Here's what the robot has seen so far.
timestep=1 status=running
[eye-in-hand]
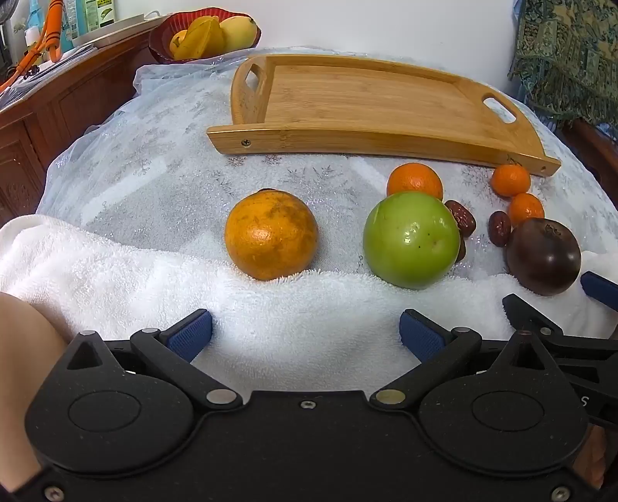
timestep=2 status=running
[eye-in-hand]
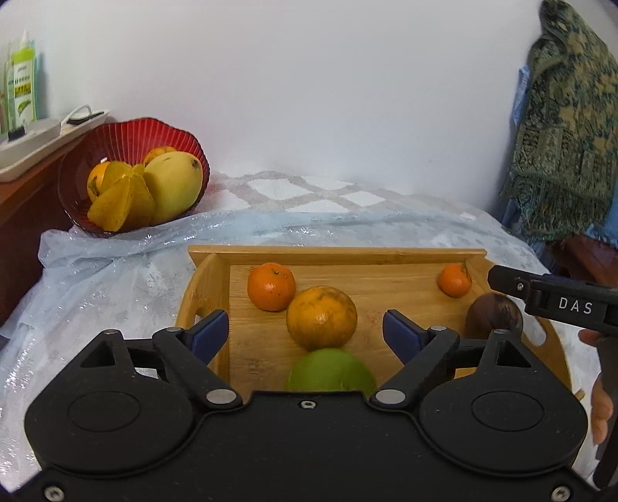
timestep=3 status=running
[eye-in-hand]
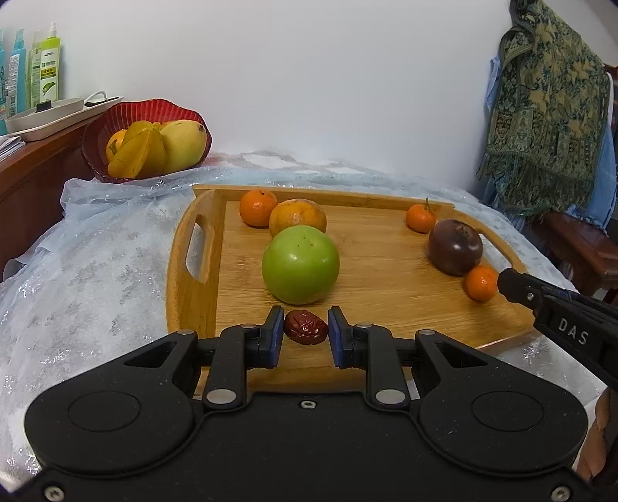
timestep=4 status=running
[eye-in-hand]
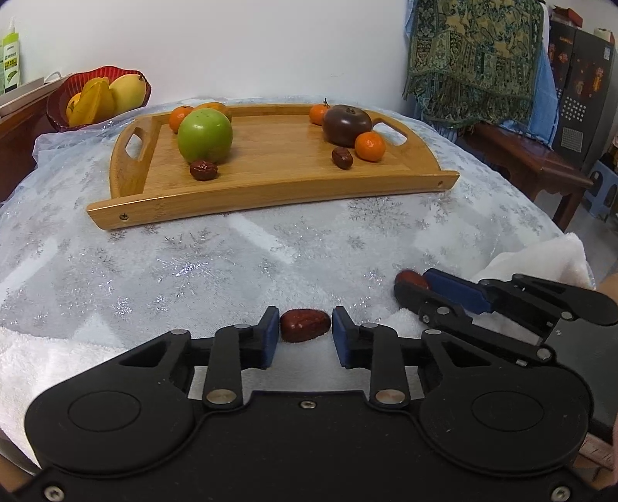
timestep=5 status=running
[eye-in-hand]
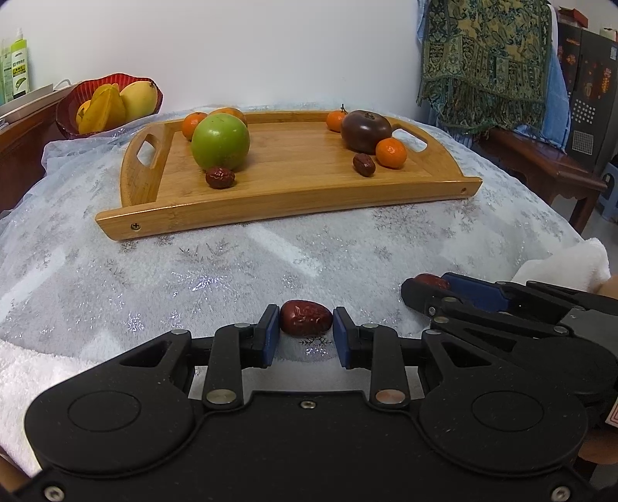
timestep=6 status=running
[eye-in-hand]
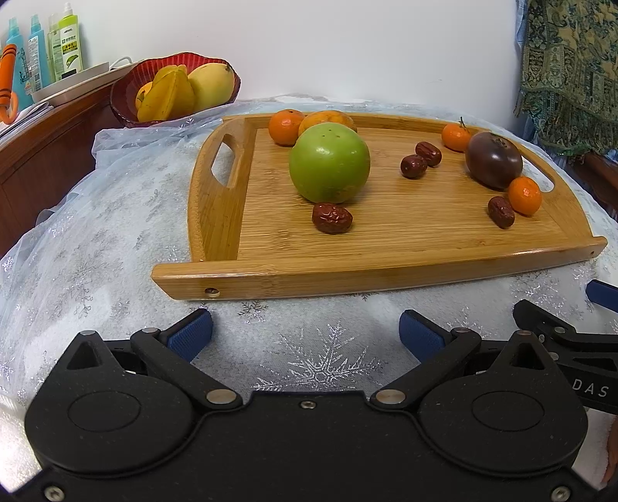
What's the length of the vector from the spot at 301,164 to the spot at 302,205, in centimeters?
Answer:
3.5
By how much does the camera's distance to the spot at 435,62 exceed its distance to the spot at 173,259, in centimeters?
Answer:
35.7
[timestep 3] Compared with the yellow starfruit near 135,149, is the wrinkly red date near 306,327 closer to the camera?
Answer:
Yep.
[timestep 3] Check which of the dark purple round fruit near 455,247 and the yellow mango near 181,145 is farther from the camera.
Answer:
yellow mango
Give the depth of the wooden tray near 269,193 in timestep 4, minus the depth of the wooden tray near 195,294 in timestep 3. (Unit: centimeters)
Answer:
4.5
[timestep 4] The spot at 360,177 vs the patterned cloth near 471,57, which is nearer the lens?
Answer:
spot at 360,177
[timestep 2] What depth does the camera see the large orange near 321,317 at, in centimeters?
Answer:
19.6
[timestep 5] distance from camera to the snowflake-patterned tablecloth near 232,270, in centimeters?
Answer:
19.1
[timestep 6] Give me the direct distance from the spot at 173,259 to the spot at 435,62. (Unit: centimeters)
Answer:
69.3
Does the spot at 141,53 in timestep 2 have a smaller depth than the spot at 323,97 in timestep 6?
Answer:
Yep.
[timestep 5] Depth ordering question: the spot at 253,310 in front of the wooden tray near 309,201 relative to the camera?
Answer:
Yep.
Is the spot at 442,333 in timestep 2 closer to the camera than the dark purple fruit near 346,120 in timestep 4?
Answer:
Yep.
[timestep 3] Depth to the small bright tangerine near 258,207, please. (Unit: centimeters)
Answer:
29.0
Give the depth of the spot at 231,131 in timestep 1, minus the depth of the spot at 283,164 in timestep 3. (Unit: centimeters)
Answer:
-35.6
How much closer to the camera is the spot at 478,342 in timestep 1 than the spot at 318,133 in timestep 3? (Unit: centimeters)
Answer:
55.6
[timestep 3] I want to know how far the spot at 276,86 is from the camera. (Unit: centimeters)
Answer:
56.3
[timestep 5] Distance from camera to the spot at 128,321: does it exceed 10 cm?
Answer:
Yep.
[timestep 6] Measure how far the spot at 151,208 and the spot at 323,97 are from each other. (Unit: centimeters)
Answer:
50.2
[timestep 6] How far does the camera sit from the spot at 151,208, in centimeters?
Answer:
22.6
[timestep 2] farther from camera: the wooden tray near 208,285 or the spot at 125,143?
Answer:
spot at 125,143
